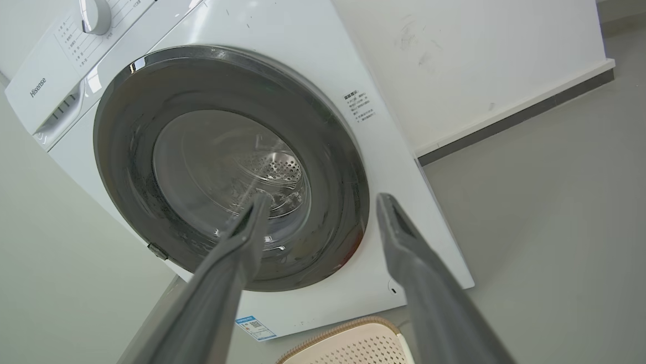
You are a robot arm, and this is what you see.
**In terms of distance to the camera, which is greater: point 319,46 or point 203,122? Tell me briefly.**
Of the pair point 319,46 and point 203,122, the one farther out is point 203,122.

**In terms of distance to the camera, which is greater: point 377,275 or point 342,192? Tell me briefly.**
Of the pair point 377,275 and point 342,192, the one farther out is point 377,275.

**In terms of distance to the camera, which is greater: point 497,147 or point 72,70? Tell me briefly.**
Of the pair point 497,147 and point 72,70, the one farther out is point 497,147.

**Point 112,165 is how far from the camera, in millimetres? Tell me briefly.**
The distance from the camera to point 112,165 is 470 millimeters.

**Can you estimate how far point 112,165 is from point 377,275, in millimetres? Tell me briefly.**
Measured point to point, point 377,275 and point 112,165 are 552 millimeters apart.

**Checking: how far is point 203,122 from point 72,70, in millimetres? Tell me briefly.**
Measured point to point, point 203,122 and point 72,70 are 227 millimeters apart.

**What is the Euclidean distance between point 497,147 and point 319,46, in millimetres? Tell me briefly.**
Measured in 3D, the distance from point 497,147 to point 319,46 is 828 millimeters.

